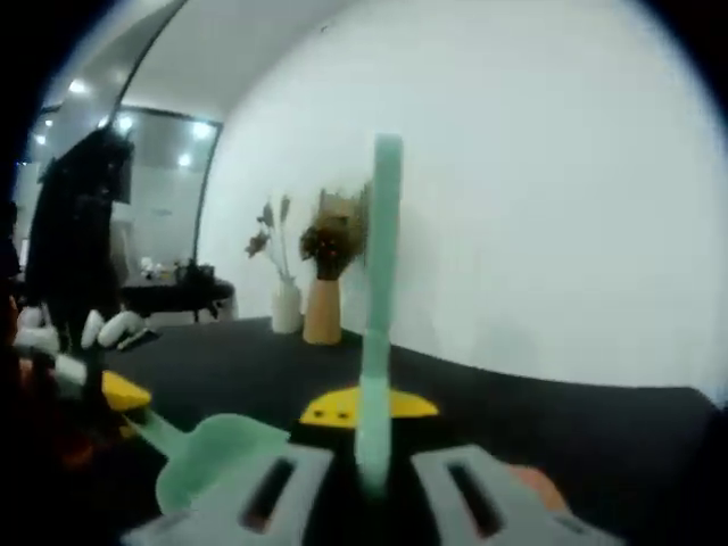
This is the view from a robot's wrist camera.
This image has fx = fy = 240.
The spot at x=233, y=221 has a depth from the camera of 1204mm.
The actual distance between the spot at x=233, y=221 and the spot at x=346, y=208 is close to 1004mm.
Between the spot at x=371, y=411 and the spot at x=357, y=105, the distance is 815mm.
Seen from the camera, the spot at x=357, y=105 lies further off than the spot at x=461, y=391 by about 306mm.
